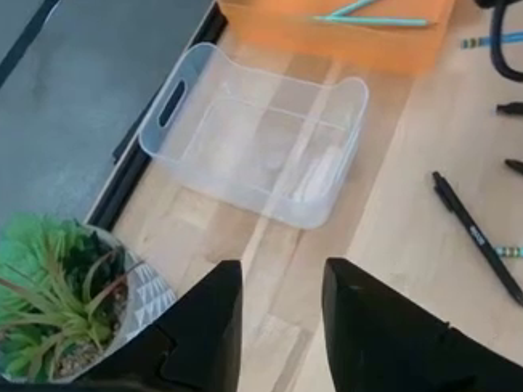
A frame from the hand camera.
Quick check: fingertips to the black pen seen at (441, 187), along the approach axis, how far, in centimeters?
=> 37.5
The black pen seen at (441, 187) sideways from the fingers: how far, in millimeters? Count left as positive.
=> -188
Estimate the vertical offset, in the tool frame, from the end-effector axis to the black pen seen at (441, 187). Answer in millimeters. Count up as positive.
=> -108
